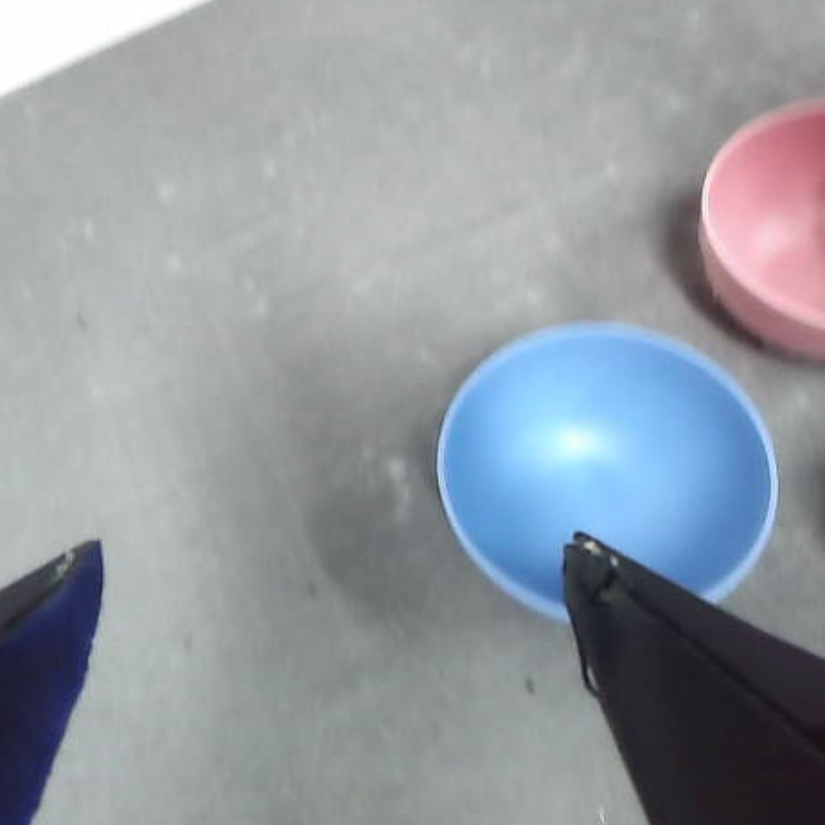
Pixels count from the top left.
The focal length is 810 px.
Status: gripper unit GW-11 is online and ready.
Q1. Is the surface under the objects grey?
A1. Yes, it's grey.

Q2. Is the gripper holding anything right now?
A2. No, the jaws are open with nothing held between them.

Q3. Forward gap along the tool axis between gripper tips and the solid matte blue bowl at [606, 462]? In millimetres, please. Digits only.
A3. 291

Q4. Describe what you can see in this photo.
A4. Two dark gripper jaws reach in from the lower left and lower right over a grey, lightly marked surface. An empty blue bowl sits partly behind the right jaw, and a pink bowl is cut off by the right edge. The top left corner is bright white.

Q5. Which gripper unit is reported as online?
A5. The unit reported as online is GW-11.

